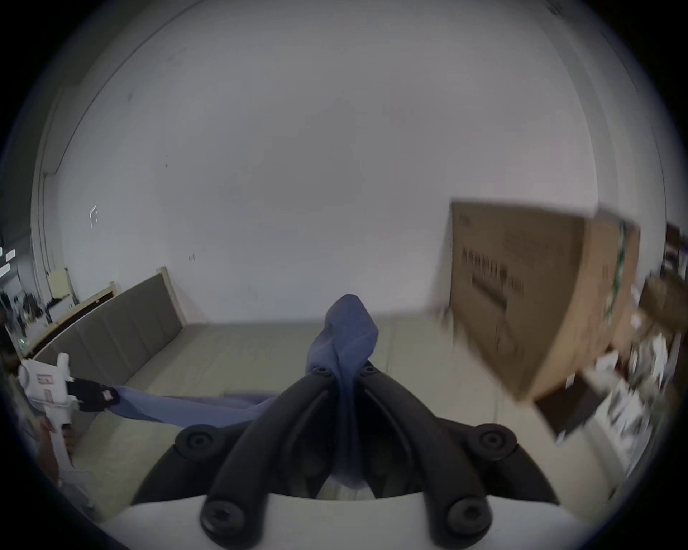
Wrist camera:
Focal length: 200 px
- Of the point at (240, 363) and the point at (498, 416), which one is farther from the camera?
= point at (240, 363)
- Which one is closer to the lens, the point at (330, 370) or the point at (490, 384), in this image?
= point at (330, 370)
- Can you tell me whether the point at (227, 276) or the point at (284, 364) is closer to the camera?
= point at (284, 364)
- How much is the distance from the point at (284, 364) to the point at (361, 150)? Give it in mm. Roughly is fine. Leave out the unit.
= 826
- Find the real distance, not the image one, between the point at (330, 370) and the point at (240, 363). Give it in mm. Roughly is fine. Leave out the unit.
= 722
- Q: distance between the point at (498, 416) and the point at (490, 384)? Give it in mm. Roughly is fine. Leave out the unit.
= 109
